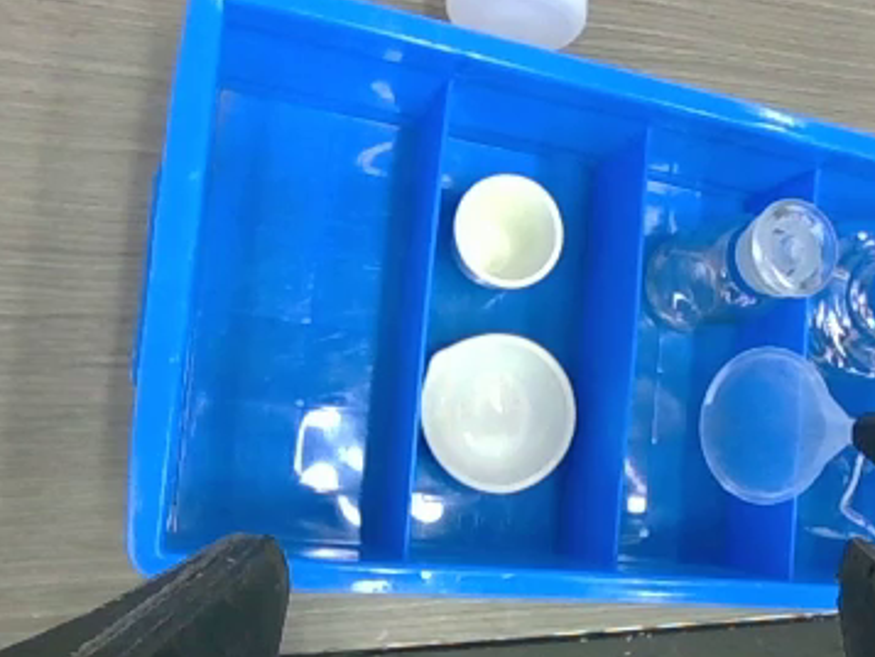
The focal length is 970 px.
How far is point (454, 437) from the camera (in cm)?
39.2
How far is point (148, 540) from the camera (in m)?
0.294
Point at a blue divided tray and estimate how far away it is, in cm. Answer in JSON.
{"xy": [337, 118], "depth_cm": 39.8}
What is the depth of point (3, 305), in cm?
35.5
